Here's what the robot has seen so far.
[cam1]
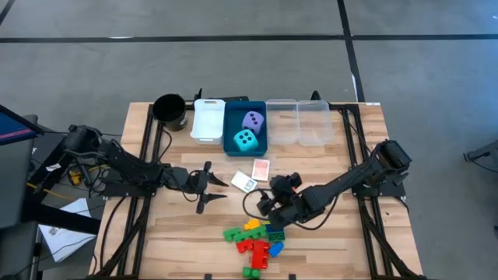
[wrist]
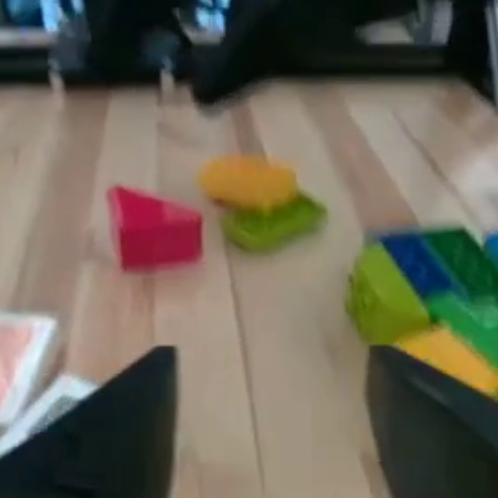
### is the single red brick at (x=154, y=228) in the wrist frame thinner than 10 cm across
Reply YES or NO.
YES.

